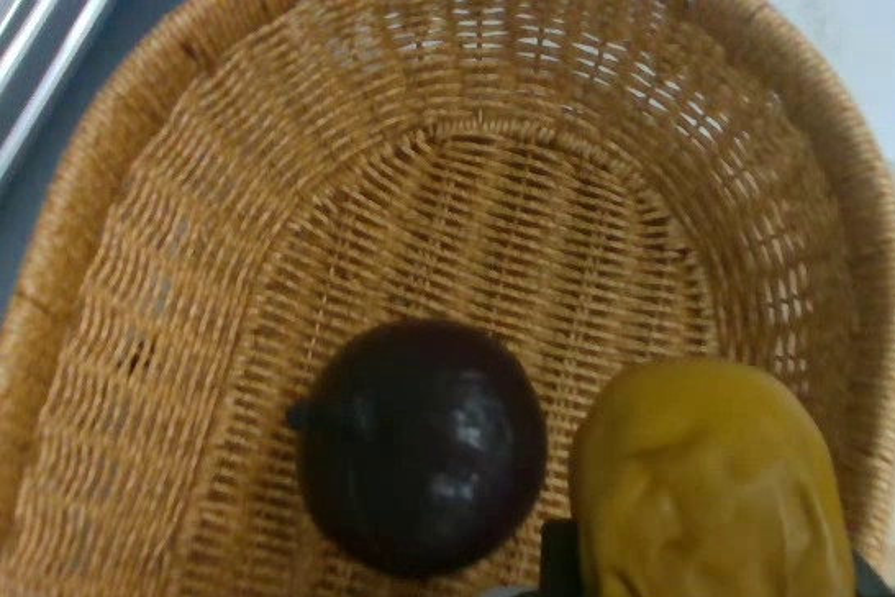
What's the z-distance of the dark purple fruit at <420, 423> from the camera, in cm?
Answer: 28.5 centimeters
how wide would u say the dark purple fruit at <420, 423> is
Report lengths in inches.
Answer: 3.0 inches
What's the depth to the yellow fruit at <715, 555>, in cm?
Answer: 14.7 centimeters
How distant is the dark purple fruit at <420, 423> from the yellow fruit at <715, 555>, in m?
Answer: 0.150 meters
